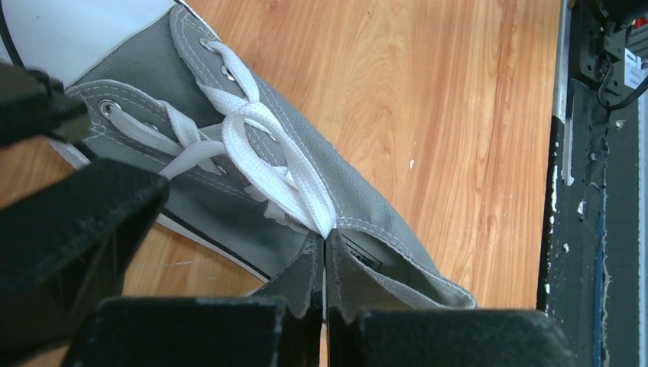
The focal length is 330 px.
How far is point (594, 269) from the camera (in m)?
0.293
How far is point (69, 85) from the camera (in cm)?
13.3
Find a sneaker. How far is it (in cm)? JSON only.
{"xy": [194, 121], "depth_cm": 14.0}
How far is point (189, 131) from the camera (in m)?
0.137
